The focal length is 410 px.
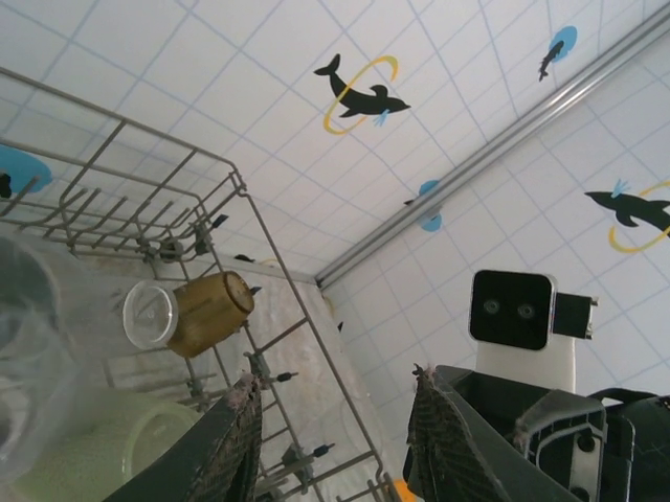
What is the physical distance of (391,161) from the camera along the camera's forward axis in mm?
703

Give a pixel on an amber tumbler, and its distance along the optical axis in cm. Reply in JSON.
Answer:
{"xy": [215, 312], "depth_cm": 39.8}

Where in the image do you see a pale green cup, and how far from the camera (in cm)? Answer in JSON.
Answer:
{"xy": [106, 455], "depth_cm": 24.2}

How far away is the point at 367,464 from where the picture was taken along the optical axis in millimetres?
639

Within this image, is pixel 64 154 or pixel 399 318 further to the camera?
pixel 399 318

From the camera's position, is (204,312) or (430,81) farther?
(430,81)

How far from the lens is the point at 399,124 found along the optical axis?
635 mm

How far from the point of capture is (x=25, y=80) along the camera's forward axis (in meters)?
0.34

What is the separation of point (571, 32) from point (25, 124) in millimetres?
735

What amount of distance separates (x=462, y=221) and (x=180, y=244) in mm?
538

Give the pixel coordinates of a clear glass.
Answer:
[148,315]

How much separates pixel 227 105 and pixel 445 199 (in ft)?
1.66

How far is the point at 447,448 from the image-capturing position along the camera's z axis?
2.86 inches

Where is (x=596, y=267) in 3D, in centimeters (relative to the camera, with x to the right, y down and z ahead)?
(44.1, 2.4, 68.3)

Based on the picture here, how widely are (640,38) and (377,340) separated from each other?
71.3cm

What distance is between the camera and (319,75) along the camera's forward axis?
1.625ft

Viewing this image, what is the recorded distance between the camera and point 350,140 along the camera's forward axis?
616 mm

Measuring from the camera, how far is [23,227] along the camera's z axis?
427mm

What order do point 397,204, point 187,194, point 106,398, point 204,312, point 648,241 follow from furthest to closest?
1. point 397,204
2. point 648,241
3. point 187,194
4. point 204,312
5. point 106,398

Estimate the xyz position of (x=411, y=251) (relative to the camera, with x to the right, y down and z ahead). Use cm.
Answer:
(16.4, -0.3, 86.3)
